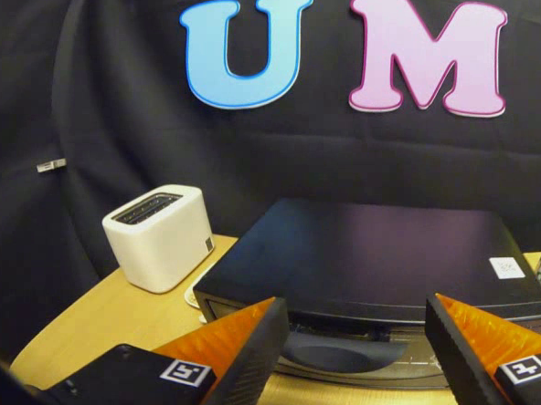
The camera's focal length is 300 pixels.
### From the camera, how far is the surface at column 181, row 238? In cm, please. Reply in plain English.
I'd say 56.6 cm.

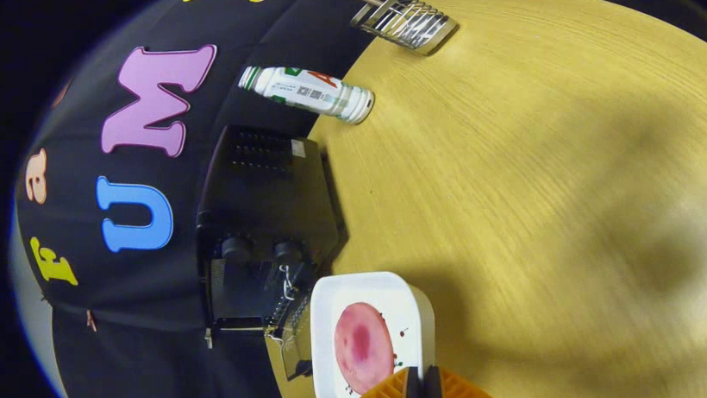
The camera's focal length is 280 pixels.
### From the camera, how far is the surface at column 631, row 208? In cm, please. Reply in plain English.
I'd say 10.2 cm.

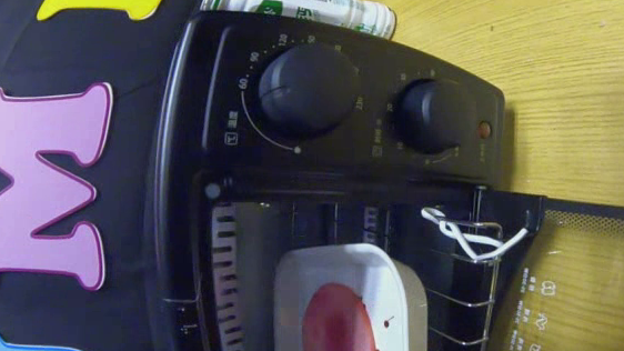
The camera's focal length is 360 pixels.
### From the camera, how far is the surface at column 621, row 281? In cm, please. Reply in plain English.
I'd say 12.9 cm.

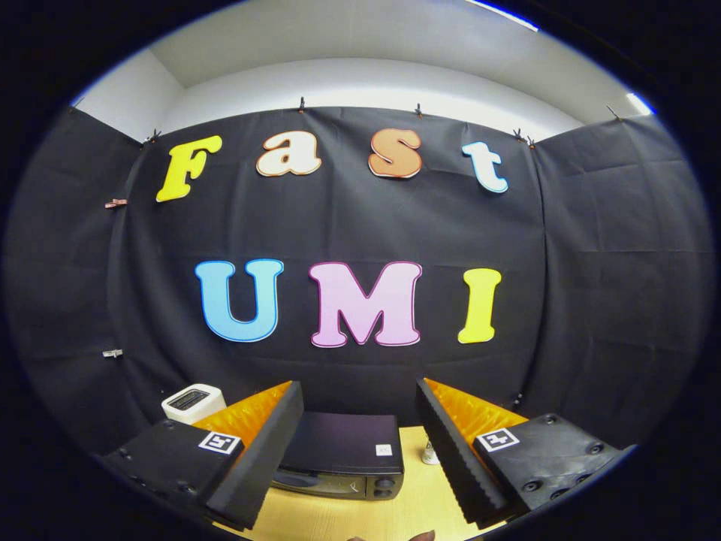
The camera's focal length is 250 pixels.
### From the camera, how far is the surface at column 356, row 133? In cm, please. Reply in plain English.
I'd say 86.5 cm.

